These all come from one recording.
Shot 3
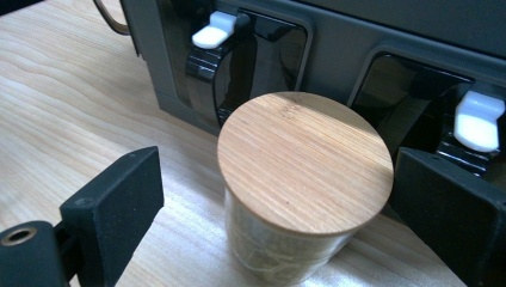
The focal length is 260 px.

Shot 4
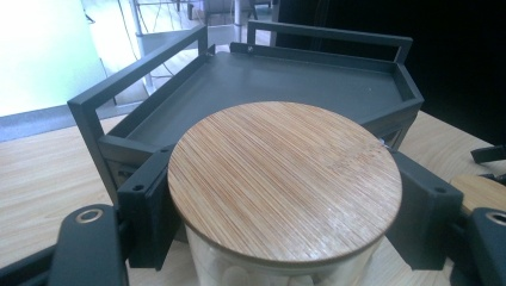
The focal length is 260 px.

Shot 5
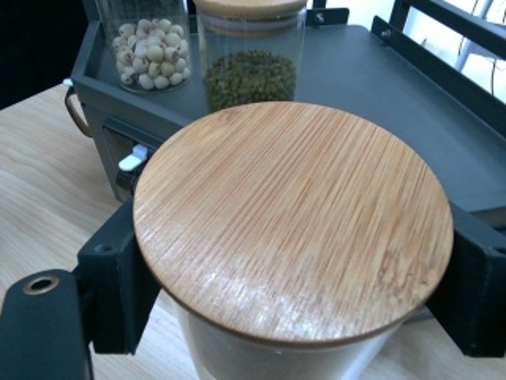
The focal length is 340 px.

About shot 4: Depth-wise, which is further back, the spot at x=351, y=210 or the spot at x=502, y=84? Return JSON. {"value": "spot at x=502, y=84"}
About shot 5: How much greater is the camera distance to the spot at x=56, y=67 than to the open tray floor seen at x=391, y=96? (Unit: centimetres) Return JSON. {"value_cm": 98.0}
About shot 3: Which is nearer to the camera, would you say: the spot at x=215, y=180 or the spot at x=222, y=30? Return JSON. {"value": "spot at x=222, y=30"}
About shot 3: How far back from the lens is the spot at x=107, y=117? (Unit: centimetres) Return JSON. {"value_cm": 21.6}
